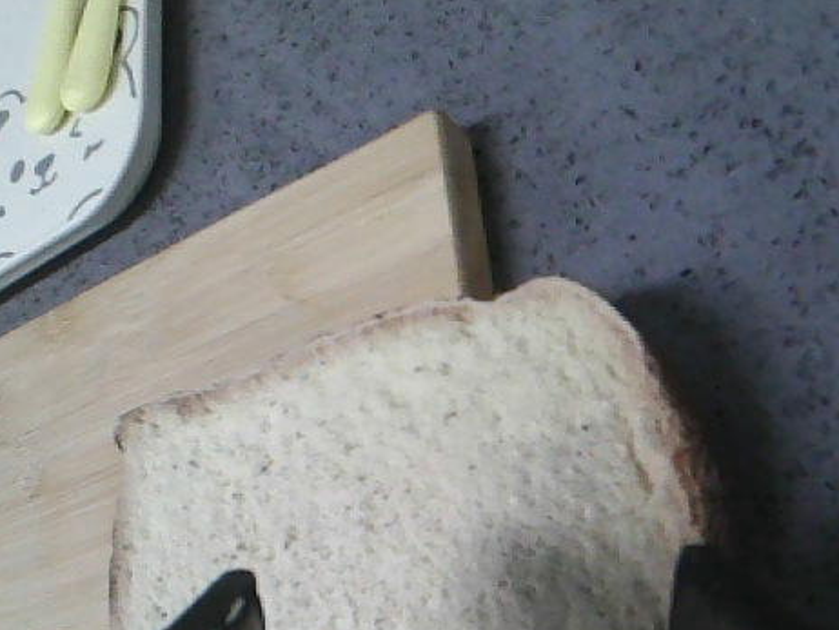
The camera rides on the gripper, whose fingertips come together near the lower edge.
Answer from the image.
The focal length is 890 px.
Query: What's the spacing between the jaw tips and the bread? Reply in plain English.
Result: Around 0.051m, I'd say.
